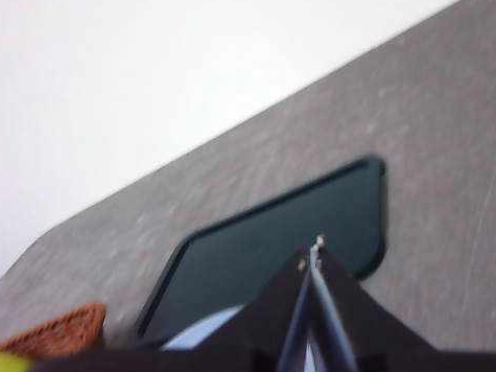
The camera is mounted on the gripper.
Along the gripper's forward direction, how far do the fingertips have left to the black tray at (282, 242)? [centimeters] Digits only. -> 27.3
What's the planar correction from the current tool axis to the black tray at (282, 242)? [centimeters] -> left: 2.7, down: 14.8
